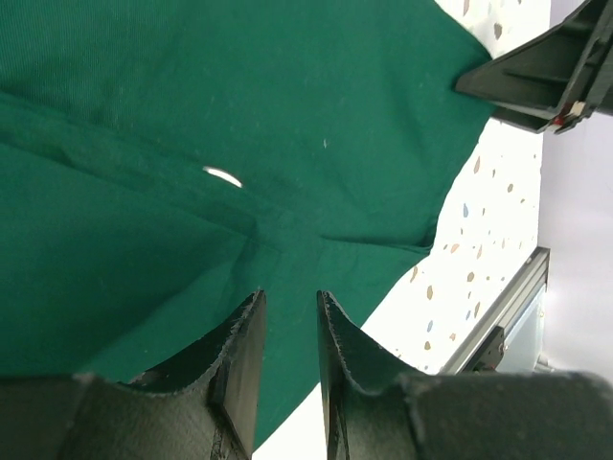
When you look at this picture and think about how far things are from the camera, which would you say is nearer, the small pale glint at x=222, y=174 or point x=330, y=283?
the small pale glint at x=222, y=174
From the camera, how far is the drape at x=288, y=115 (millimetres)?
about 231 mm
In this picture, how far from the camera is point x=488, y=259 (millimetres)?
about 505 mm
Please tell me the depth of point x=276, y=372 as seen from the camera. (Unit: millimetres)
about 223 mm
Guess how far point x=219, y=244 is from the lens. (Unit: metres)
about 0.203 m
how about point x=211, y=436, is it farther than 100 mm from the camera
nope
